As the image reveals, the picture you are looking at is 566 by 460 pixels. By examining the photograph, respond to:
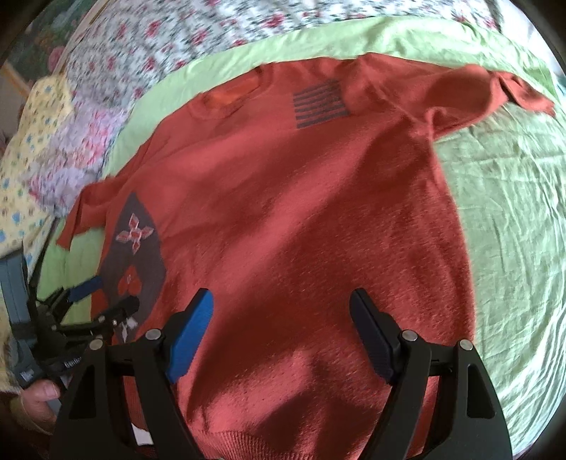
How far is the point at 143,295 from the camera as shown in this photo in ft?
0.647

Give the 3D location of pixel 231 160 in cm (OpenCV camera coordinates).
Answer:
(-5.8, -8.4, 23.9)

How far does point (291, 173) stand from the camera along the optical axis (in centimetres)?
20.5

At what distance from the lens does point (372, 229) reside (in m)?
0.157

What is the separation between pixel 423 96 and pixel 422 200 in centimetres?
16.2

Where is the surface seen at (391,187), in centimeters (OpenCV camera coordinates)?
(9.3, -3.7, 16.2)

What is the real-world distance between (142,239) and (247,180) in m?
0.145

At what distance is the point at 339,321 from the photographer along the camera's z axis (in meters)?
0.142

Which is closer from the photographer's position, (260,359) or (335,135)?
(260,359)

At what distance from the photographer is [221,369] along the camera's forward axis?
0.149 m

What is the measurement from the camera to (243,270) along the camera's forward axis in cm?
18.2

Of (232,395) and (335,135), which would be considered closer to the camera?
(232,395)

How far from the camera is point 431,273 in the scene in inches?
4.92

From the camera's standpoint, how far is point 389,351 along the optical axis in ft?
0.211

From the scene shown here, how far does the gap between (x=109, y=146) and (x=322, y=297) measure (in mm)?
684

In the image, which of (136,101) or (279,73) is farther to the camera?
(136,101)

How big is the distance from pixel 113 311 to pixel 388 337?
18.5 centimetres
